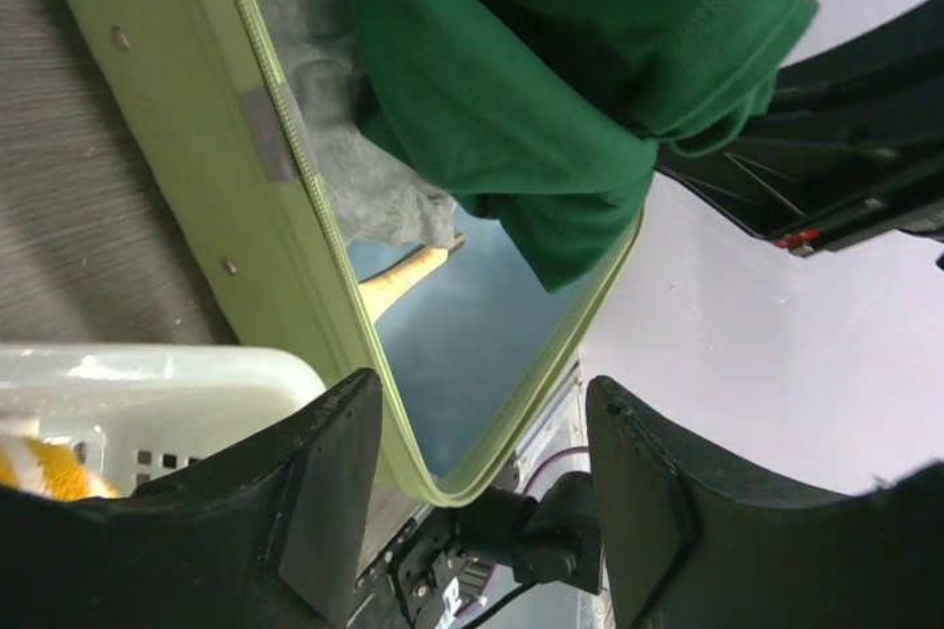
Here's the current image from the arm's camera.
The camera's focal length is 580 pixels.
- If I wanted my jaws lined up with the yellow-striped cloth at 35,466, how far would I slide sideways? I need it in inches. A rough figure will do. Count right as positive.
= -5
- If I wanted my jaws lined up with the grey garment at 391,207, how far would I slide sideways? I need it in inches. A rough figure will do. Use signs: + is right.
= -2
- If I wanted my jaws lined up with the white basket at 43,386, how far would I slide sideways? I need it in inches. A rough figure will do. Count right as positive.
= -5
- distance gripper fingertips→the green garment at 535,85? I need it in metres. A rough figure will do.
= 0.10
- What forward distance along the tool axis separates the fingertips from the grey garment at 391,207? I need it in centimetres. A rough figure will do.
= 19
